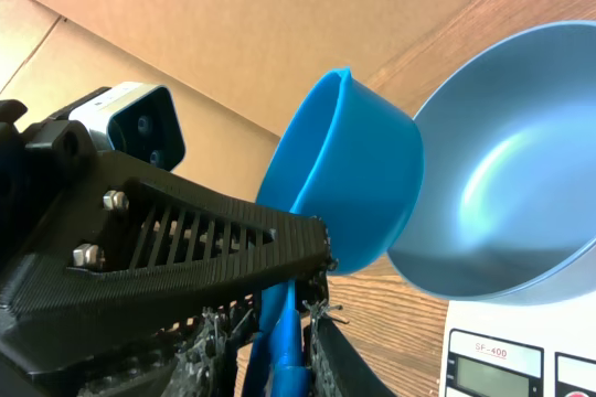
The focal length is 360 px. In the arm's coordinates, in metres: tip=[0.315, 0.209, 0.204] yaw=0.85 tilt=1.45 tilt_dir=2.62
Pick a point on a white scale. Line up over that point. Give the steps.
White scale: pixel (547, 351)
Where the gripper would land: (275, 328)
Error right in the picture ≈ -0.015 m (measured in the arm's xy plane; from this camera angle, the point appears right of the landing spot)
Error up in the picture ≈ 0.055 m (measured in the arm's xy plane; from this camera angle, the point appears below the landing spot)
Picture right, in the arm's axes = (cos(yaw), sin(yaw)) = (cos(0.85), sin(0.85)) = (0.660, 0.751)
Picture up, in the arm's axes = (-sin(yaw), cos(yaw)) = (-0.751, 0.660)
Move = error right · picture right + error up · picture up = -0.015 · (0.660, 0.751) + 0.055 · (-0.751, 0.660) = (-0.051, 0.025) m
New position = tip + move = (0.315, 0.209) + (-0.051, 0.025) = (0.264, 0.234) m
Length of the move = √((-0.051)² + 0.025²) = 0.057 m
Already lined up (within 0.02 m)? 0.057 ≥ 0.02, so no
